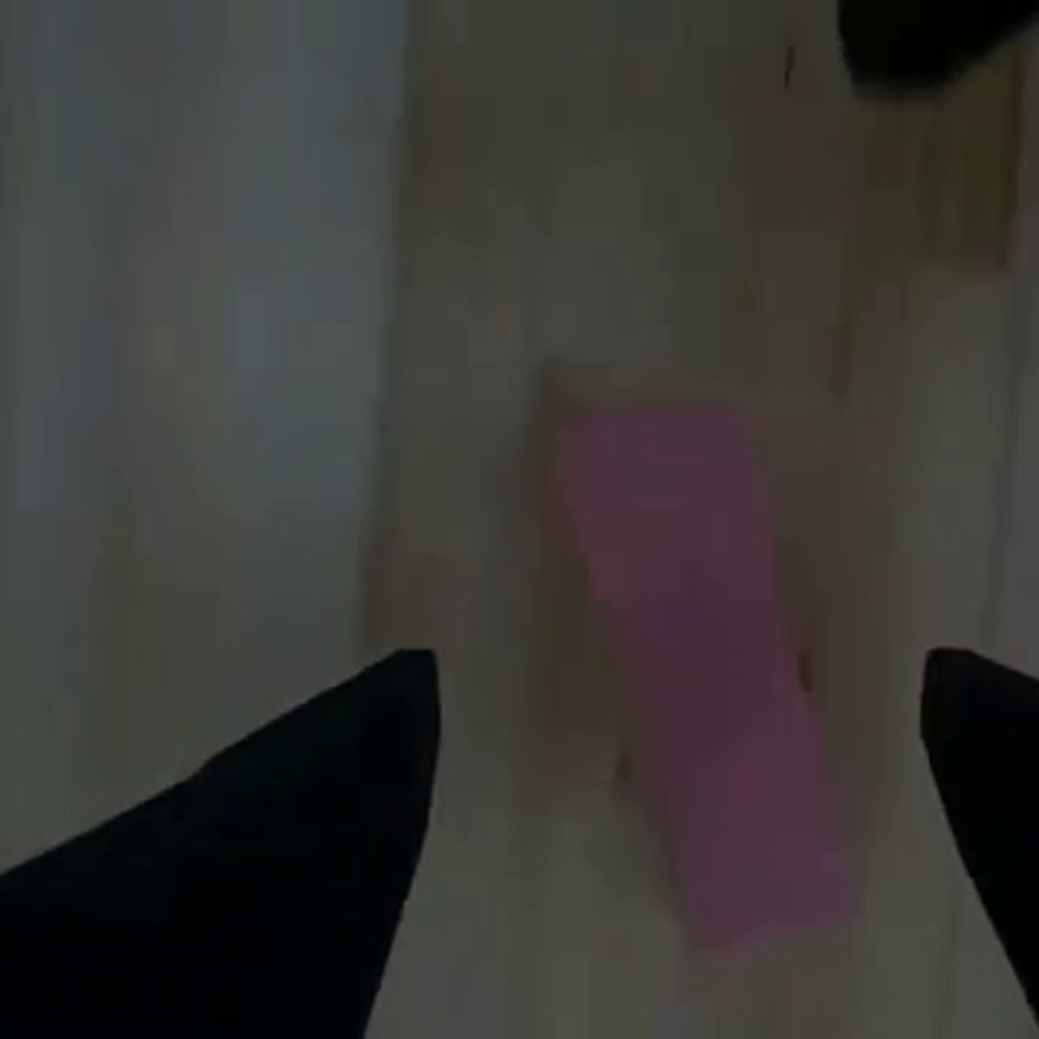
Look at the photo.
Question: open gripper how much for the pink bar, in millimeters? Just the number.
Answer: 24

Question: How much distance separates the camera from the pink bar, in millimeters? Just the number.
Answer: 134

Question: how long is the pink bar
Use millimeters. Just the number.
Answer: 77

